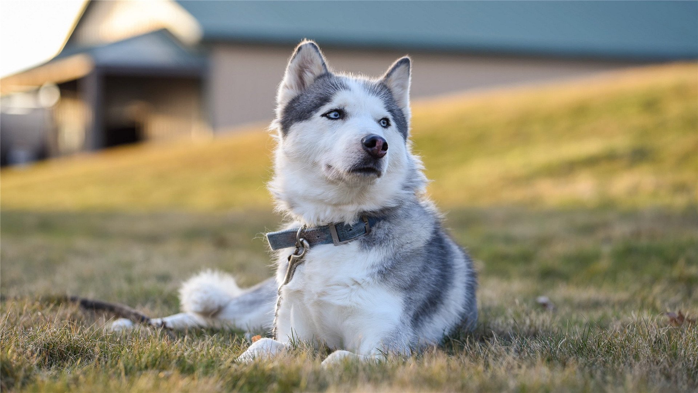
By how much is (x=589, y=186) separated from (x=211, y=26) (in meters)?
17.6

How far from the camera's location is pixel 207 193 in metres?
15.4

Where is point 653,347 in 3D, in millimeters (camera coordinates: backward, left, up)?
(-3031, -1596, -791)

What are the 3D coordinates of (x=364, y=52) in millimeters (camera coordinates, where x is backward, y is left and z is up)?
(-25734, -703, 6409)

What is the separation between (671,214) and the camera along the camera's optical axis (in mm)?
8758

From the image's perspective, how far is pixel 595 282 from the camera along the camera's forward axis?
245 inches

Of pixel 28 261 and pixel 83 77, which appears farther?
pixel 83 77

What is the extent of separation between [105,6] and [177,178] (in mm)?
14290

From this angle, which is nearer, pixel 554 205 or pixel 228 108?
pixel 554 205

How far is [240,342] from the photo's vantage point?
363cm

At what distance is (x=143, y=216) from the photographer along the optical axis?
12.2 m

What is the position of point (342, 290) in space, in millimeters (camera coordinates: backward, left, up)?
(-3125, 34, -509)

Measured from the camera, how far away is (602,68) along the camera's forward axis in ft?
92.5

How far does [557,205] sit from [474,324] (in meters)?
7.53

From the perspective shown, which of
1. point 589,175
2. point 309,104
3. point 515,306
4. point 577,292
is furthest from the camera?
point 589,175

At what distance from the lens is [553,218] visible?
30.6ft

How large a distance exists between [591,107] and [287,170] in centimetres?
1645

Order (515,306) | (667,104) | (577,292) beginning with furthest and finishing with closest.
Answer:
(667,104), (577,292), (515,306)

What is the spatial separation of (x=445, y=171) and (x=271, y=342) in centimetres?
1251

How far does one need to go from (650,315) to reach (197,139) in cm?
2320

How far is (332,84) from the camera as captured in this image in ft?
11.8

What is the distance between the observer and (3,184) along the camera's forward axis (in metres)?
19.7

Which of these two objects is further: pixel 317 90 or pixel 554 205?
pixel 554 205
